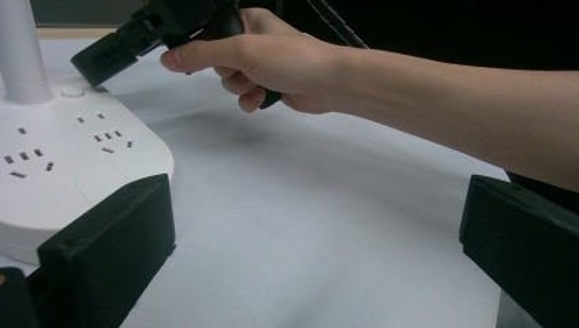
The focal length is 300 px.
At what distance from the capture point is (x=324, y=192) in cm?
26.3

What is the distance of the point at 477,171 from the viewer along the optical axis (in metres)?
0.38

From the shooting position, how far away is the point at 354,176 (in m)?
0.29

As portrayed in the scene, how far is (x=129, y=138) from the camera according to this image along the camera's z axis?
200 mm

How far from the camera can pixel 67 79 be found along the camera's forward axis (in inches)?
9.32

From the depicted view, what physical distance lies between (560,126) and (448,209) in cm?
11.8

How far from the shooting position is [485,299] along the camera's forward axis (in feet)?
0.70

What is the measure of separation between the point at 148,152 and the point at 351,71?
0.16 metres

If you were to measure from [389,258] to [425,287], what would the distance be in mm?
30

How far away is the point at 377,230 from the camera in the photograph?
9.53 inches

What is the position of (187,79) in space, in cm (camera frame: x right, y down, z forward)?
(-12.4, -10.2, 35.9)

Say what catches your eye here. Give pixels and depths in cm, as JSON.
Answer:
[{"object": "small round button", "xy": [73, 90], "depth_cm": 22.3}]

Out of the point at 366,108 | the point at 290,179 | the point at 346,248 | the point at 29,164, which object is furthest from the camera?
the point at 290,179

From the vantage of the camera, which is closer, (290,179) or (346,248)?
(346,248)

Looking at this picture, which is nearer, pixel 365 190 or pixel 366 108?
pixel 366 108

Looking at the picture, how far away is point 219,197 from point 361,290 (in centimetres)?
11.9

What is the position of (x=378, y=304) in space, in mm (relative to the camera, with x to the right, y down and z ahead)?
(57, 89, 188)

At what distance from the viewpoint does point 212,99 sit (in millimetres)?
338
